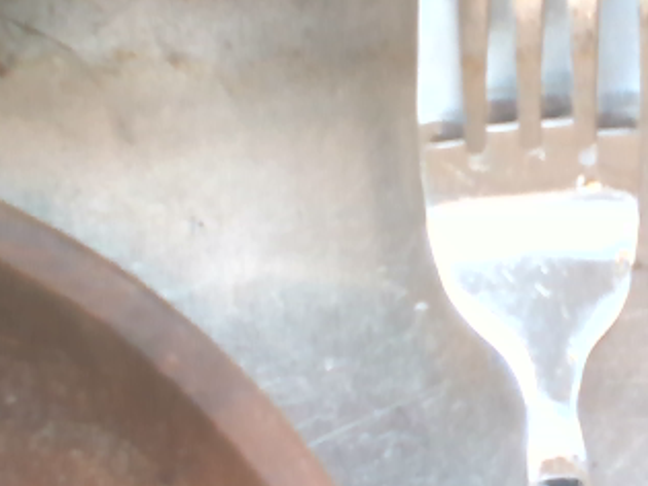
I'd like the distance from the camera to the spot at (324, 200). Answer in cm. No need to be exact. Write numbers in words. Answer: nineteen centimetres
Report the depth value at the spot at (363, 120). Answer in cm. No need to be exact. Write numbers in words. Answer: nineteen centimetres
Camera-to-spot at (408, 106) range in cm? No need to be exact. Write numbers in words. Answer: nineteen centimetres
distance from the spot at (132, 95) to the spot at (324, 200) in cm? No need to be exact. Write numbers in words. Answer: three centimetres
Estimate the true distance between the spot at (225, 276) and the spot at (408, 106). Answer in cm. No need to be exact. Write numbers in words. Answer: four centimetres
is the spot at (225, 276) closer than 9 centimetres to the camera
Write 1 for yes and 0 for no. Answer: 0
Can you tell how far the spot at (229, 270) is from the camera in cm? No need to be exact. Write numbers in words. Answer: nineteen centimetres
Work out how far the spot at (630, 425) is from the spot at (363, 120). Answer in cm. No need to be exact. Write numbers in words. Answer: six centimetres
